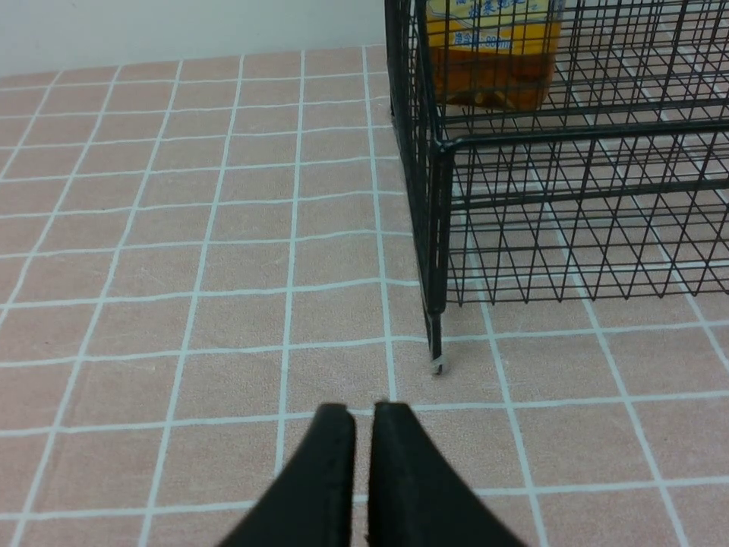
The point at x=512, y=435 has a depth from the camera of 27.8 cm.
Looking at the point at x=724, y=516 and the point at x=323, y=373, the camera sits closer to the point at x=724, y=516.
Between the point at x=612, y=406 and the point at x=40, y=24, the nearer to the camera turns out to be the point at x=612, y=406.
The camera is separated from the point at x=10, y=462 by 27.7 cm.
